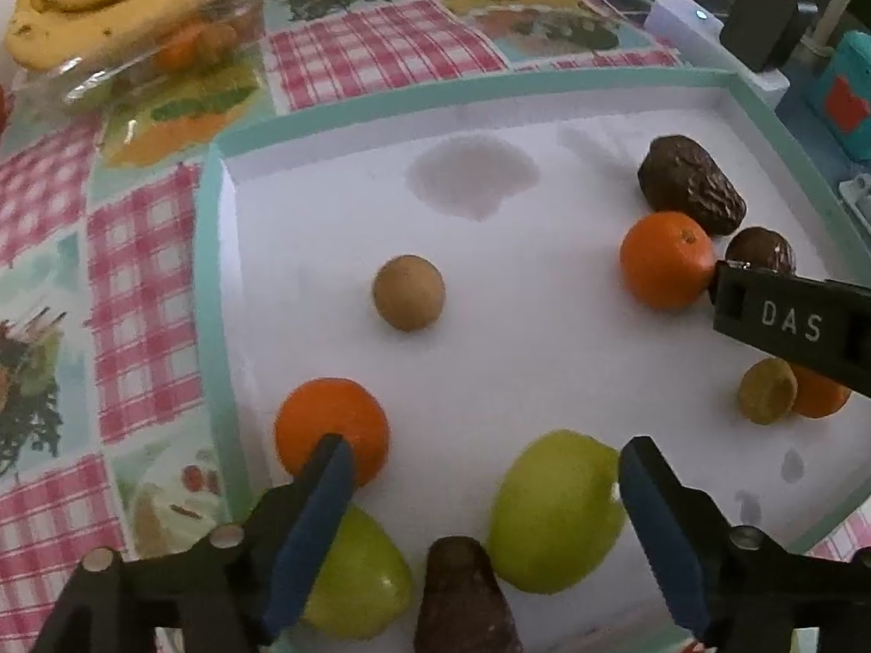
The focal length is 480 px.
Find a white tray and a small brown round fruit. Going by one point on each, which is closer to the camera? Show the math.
White tray: at (317, 203), depth ≈ 19.2 cm
Small brown round fruit: at (408, 292), depth ≈ 15.6 cm
Depths: 15.6 < 19.2
Closer: small brown round fruit
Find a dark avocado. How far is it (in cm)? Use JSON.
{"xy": [469, 626], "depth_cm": 11.1}
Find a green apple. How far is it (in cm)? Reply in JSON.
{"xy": [556, 514], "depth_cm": 12.2}
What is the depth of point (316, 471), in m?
0.094
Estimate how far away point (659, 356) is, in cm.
17.8
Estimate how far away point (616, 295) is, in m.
0.187
